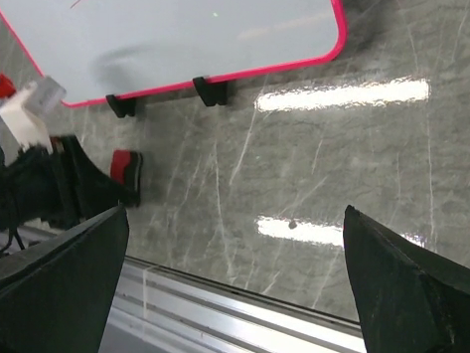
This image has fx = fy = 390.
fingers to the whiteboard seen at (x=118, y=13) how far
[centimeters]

30.5 cm

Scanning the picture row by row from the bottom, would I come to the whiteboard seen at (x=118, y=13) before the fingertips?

no

